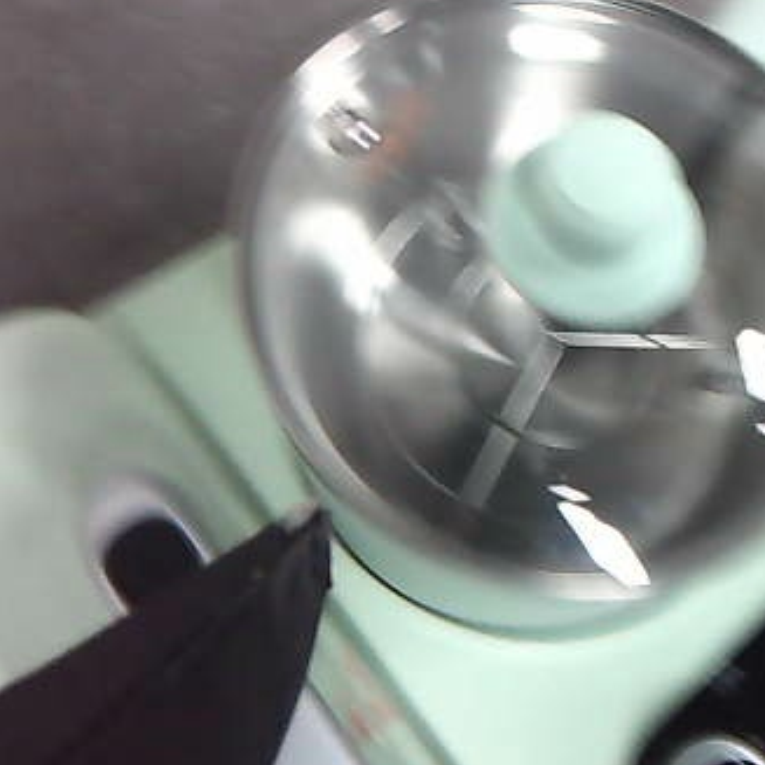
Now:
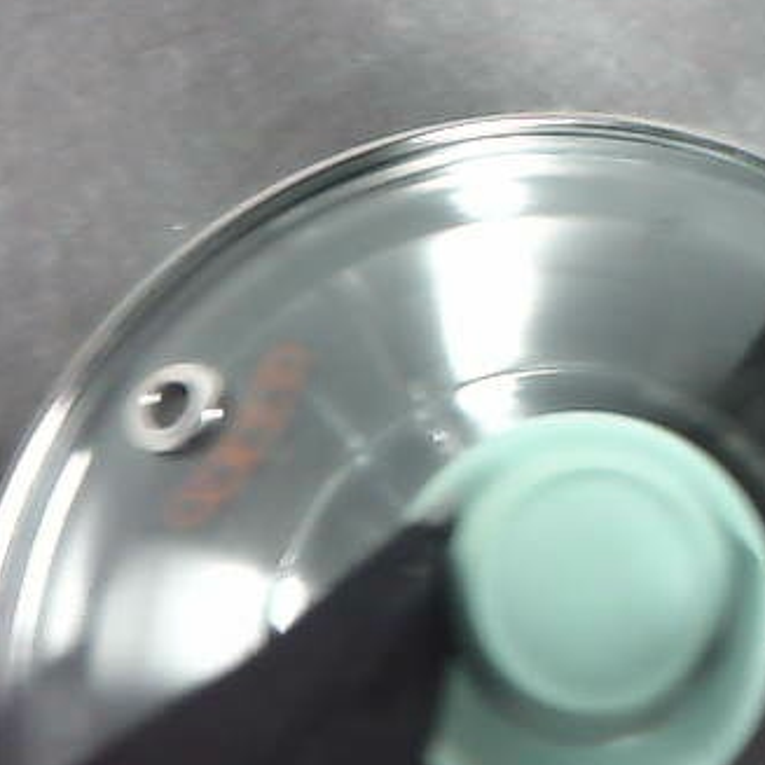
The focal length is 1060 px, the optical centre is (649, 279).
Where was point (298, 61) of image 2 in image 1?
out of view
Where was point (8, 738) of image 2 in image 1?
[260, 291]
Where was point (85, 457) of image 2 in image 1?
[290, 145]
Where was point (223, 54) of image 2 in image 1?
out of view
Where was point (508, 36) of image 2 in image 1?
out of view
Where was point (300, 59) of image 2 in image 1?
out of view
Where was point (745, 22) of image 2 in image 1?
out of view
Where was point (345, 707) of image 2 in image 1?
on the gripper
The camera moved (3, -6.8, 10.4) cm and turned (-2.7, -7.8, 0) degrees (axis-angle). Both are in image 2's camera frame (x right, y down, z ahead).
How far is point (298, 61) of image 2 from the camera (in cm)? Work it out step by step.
Match in image 1: out of view, so can't triangulate
Depth ~ 34.0 cm
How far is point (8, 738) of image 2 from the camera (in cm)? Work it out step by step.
Match in image 1: (260, 291)
Lens distortion: small
With the camera's turn undone = (260, 291) rotated by (2.7, 7.8, 0) degrees = (417, 241)
Shift in y = 241 - 738 = -497 px
Pixels from centre = 241 - 279 = -38 px
Depth = (focal length * move down - pixels from centre * move ahead) / shift = (1060 * (-6.8) - (-38) * 10.4) / (-497) = (-7208 - (-395.2)) / (-497) = -6812.8 / (-497) = 13.7 cm
